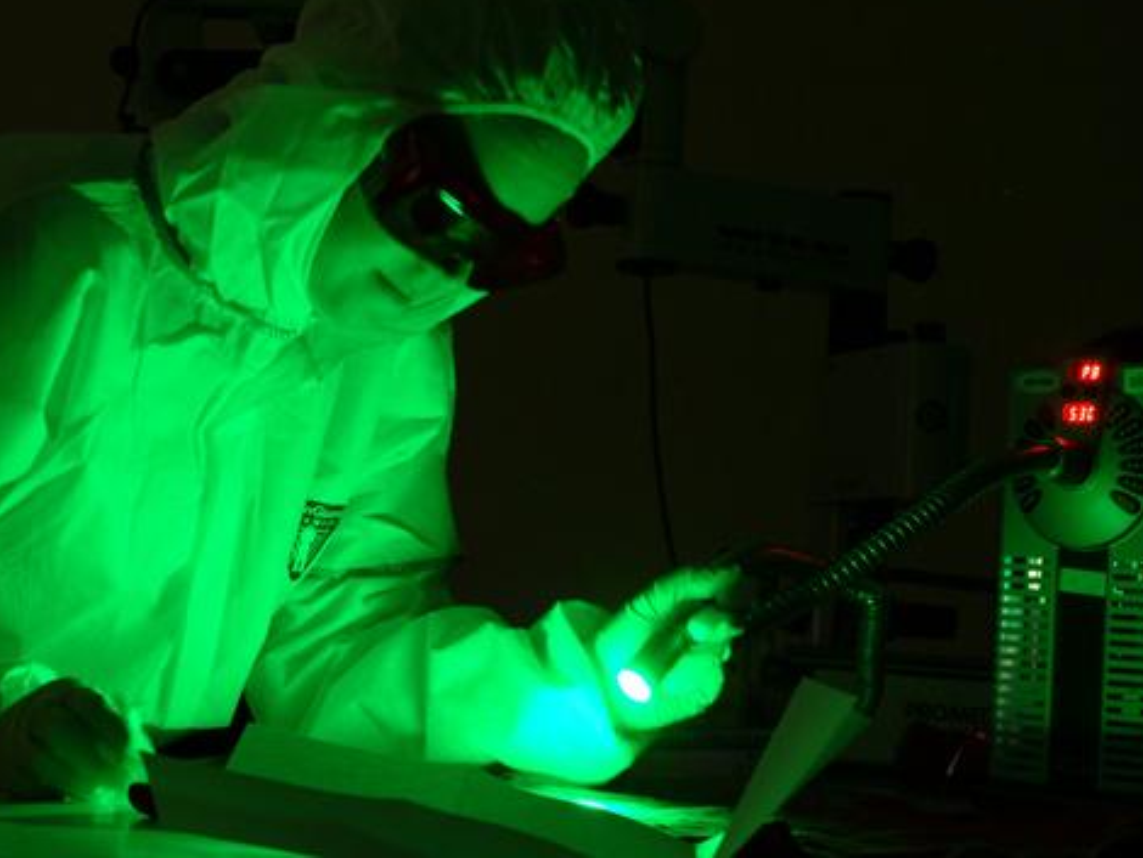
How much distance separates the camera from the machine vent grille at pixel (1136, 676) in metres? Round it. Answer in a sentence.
Seen from the camera, the machine vent grille at pixel (1136, 676) lies at a depth of 2.2m.
